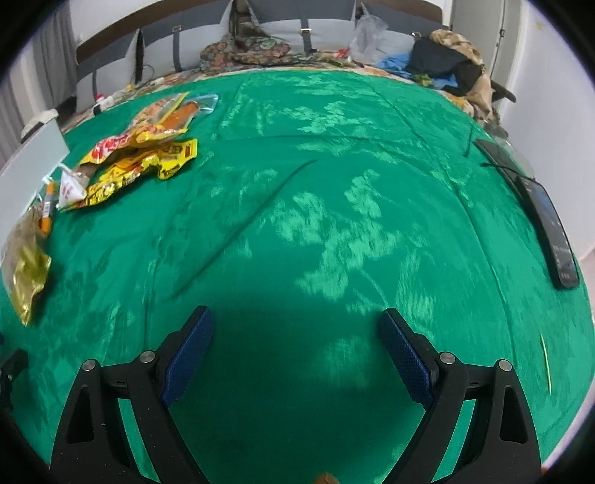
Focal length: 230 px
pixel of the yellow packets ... (x=145, y=160)
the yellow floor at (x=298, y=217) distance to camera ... Not in frame.
